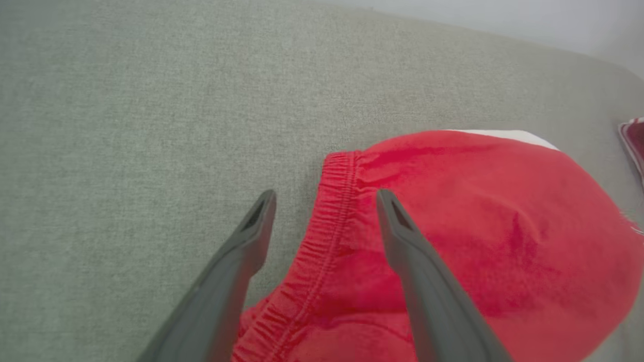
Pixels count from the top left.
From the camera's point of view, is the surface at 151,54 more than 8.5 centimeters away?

Yes

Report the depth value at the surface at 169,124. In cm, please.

~16.3 centimeters

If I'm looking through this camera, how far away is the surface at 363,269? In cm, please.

~12.6 centimeters

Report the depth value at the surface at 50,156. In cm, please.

~14.1 centimeters

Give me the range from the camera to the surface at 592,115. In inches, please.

~11.5 inches

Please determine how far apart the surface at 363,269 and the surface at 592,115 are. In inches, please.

~14.8 inches

